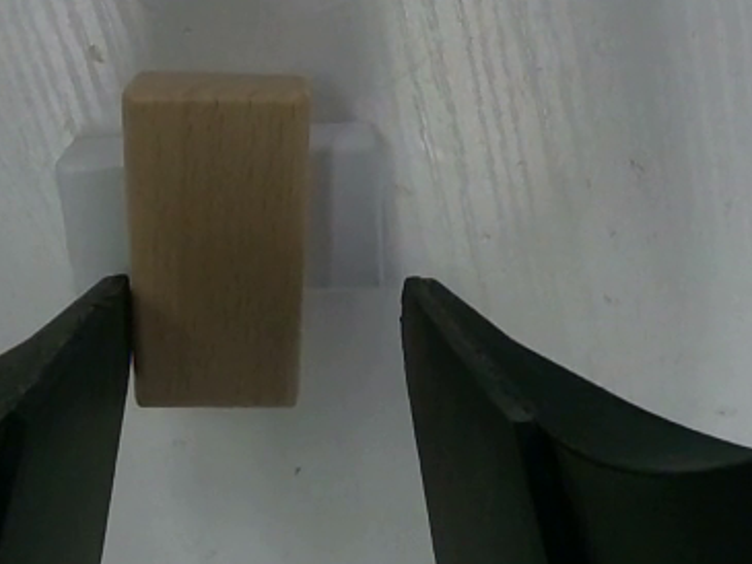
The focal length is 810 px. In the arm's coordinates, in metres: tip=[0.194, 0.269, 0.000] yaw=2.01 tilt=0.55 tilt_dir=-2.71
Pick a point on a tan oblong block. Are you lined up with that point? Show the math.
Tan oblong block: at (217, 239)
Spot straight below the gripper: (272, 276)
Offset right in the image ≈ -0.010 m
Offset up in the image ≈ 0.012 m
Image right, in the arm's axes = (cos(yaw), sin(yaw)) = (cos(2.01), sin(2.01)) = (-0.425, 0.905)
Image up, in the arm's axes = (-sin(yaw), cos(yaw)) = (-0.905, -0.425)
Move = offset right × image right + offset up × image up = -0.010 × (-0.425, 0.905) + 0.012 × (-0.905, -0.425) = (-0.007, -0.014) m
Goal = tip + move = (0.194, 0.269) + (-0.007, -0.014) = (0.187, 0.255) m
Distance to move = √((-0.007)² + (-0.014)²) = 0.016 m
Lined up (within 0.02 m)? 0.016 < 0.02, so yes
